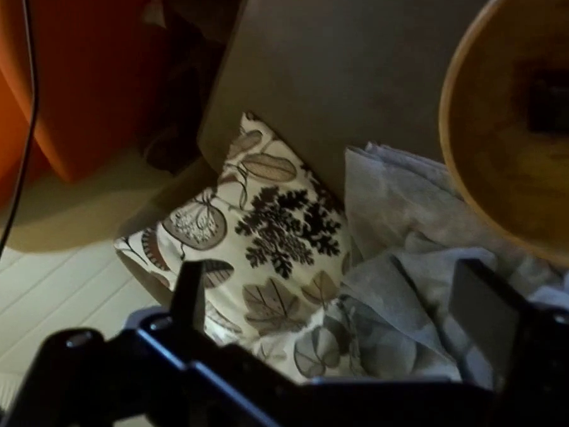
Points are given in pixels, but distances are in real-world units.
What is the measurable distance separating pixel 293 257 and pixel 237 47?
351mm

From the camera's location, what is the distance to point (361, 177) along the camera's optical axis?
2.321 feet

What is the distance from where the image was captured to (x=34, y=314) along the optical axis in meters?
1.12

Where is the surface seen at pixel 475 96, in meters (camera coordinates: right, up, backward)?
(0.175, 0.108, -0.447)

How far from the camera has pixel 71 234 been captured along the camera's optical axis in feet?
3.90

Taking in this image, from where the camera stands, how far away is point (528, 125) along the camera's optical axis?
1.564 feet

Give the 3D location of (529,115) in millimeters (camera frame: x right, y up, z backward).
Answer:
(234, 94, -468)

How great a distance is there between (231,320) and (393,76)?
1.544 feet

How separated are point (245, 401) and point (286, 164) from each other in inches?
28.05

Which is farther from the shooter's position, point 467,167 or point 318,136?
point 318,136

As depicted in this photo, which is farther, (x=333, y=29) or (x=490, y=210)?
(x=333, y=29)

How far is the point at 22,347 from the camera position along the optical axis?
3.601 ft

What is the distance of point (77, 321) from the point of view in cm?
115.1

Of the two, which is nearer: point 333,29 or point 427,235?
point 333,29

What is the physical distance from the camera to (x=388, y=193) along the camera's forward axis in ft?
2.26

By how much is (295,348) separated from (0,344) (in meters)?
0.83

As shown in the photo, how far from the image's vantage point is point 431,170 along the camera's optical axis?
0.63 m

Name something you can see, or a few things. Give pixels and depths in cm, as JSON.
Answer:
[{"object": "pillow", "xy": [280, 220], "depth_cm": 78.4}]
